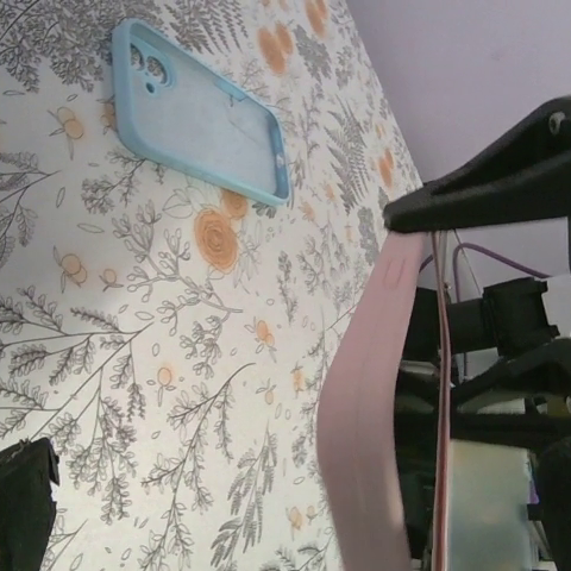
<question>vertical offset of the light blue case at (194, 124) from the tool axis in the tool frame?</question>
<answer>up 2.8 cm</answer>
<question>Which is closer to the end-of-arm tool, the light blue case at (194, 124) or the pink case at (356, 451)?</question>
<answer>pink case</answer>
